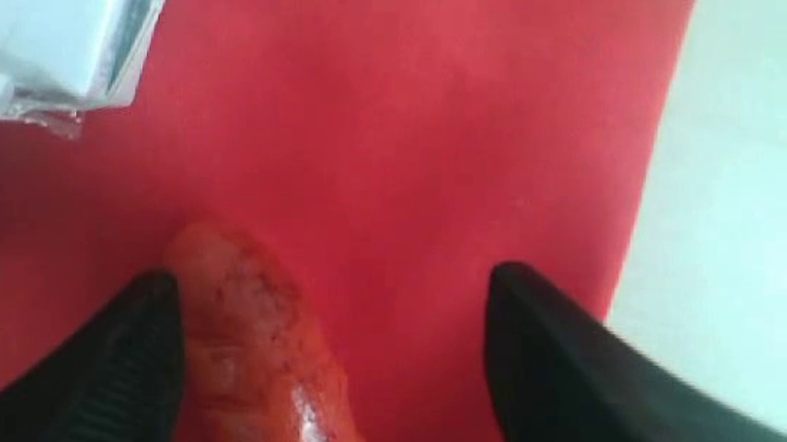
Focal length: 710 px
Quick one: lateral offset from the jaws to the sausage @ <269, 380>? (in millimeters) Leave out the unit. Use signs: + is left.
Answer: 11
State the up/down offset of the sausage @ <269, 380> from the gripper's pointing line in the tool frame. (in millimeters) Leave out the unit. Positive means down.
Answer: 16
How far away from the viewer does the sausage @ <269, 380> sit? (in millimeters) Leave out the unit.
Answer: 129
